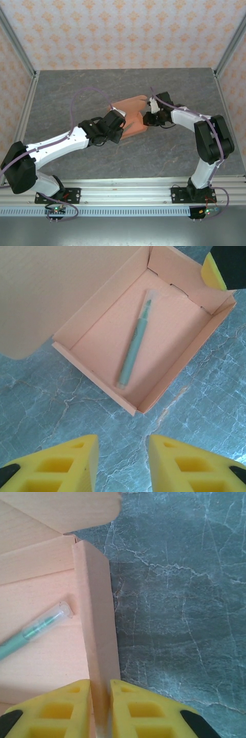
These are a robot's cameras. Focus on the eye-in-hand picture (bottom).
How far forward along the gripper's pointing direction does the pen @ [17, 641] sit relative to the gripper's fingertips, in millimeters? 56mm
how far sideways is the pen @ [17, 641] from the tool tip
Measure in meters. left by 0.063m
